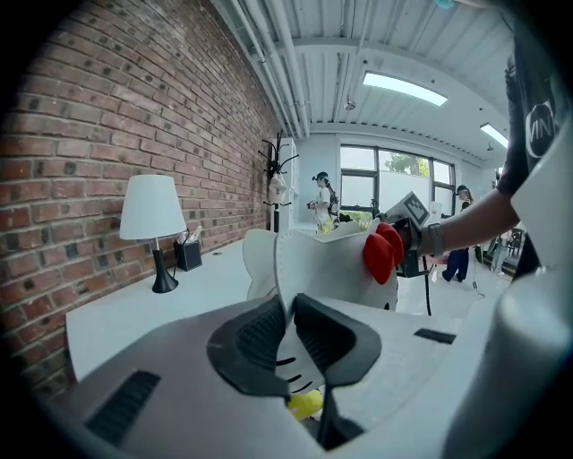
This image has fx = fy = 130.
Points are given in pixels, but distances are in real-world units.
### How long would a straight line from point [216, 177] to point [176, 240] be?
487 millimetres

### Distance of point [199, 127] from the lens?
575 millimetres

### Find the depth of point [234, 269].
574 millimetres

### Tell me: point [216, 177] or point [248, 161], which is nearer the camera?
point [216, 177]

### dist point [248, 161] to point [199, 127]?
624 millimetres

